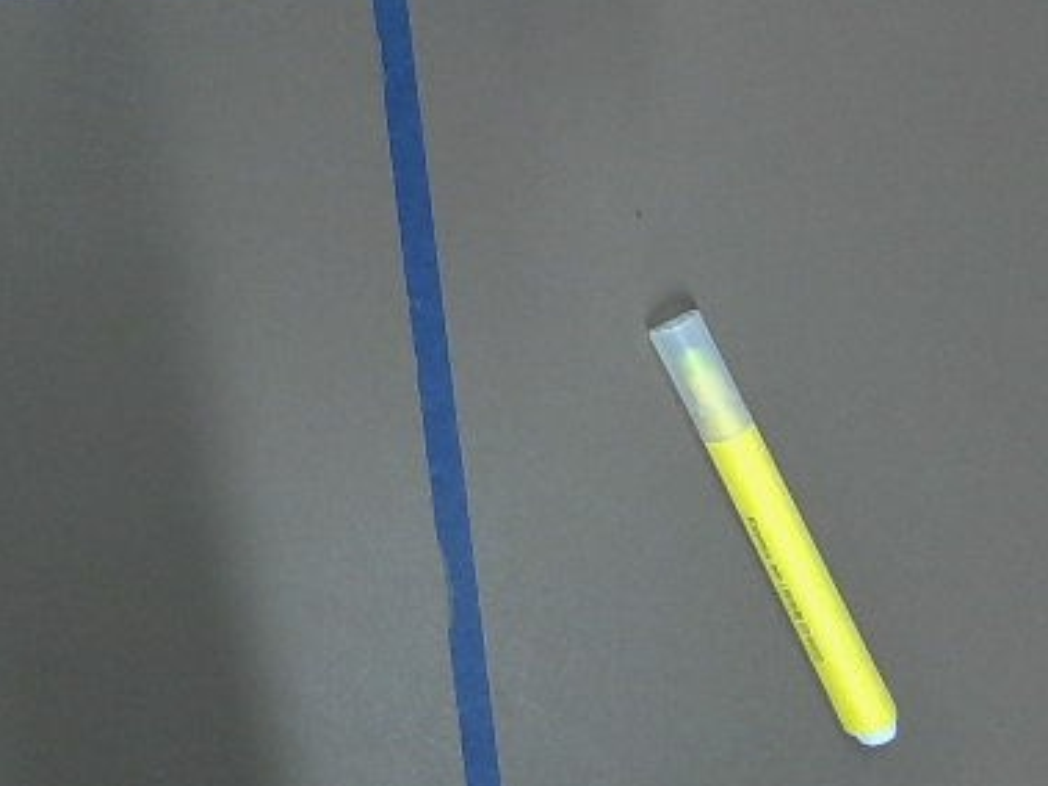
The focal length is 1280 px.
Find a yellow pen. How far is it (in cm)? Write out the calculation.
Location: (772, 524)
Opposite edges: (670, 312), (883, 744)
Span in the image = √((883 - 670)² + (744 - 312)²) = 482 px
Physical span ≈ 13.7 cm
Depth = focal length · physical span / span in the image = 1280 · 13.7 / 482 = 36.4 cm
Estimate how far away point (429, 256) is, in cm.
37.3
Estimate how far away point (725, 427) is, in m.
0.366
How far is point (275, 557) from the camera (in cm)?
37.6
